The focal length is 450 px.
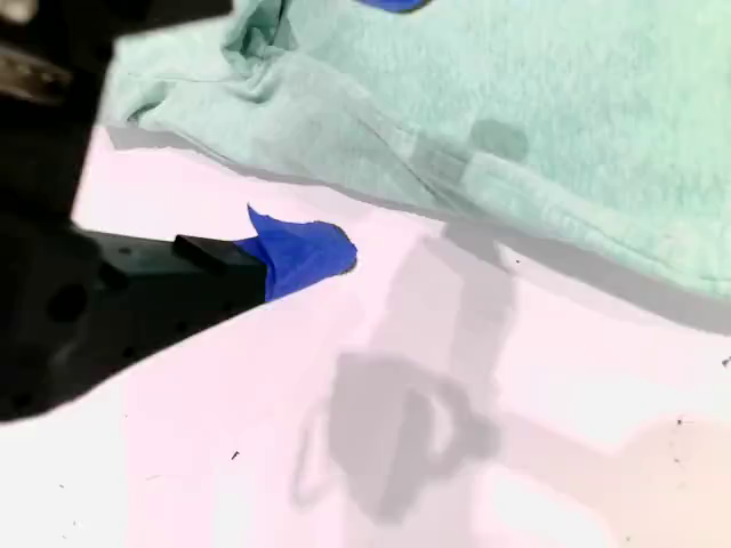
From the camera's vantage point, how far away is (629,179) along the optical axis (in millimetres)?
128

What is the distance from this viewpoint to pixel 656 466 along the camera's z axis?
13.2cm

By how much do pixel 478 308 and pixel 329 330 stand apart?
2.27 inches

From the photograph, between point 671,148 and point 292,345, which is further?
point 292,345

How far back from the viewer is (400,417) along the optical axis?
0.543ft

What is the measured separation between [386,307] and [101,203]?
6.78 inches

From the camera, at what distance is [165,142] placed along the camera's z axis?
216 millimetres

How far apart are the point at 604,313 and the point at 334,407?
0.101 m

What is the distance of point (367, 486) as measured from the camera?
16.7 centimetres

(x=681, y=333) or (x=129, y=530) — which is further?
(x=129, y=530)

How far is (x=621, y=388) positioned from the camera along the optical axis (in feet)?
0.448

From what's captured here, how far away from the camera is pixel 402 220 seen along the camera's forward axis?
0.166 meters

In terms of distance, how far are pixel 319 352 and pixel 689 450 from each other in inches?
4.88

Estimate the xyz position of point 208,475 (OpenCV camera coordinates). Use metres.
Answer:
(-0.071, 0.086, 0.196)

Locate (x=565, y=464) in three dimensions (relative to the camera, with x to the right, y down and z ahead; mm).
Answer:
(63, 59, 143)

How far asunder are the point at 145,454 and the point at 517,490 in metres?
0.170

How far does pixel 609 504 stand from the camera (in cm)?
13.7

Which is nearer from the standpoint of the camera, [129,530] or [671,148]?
[671,148]

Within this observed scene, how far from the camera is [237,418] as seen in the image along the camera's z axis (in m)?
0.192

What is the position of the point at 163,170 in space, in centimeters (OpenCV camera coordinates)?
(-9.9, -5.3, 21.6)
